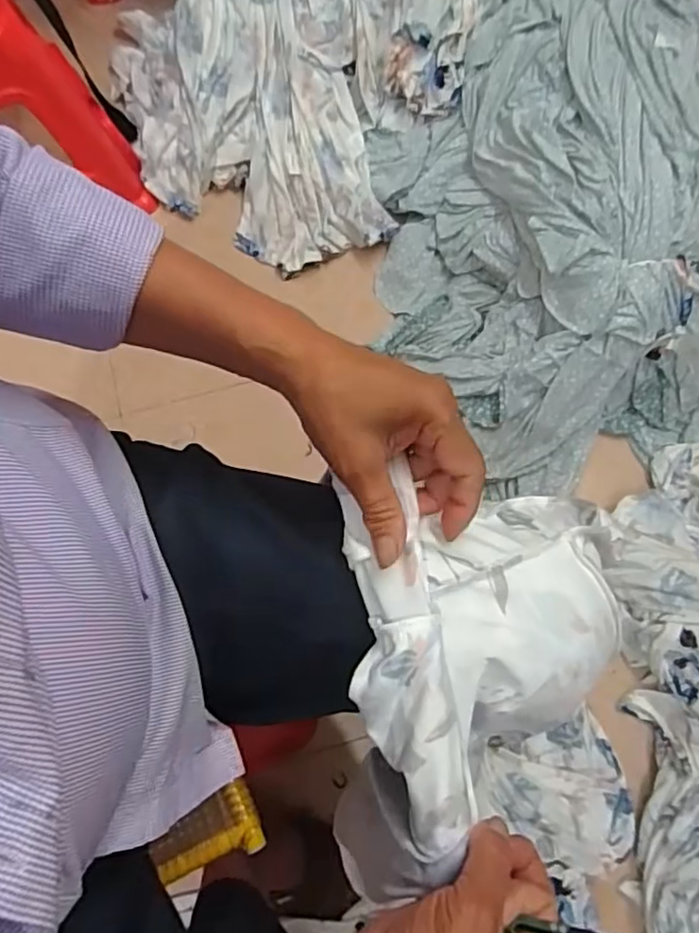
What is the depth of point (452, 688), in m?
0.322
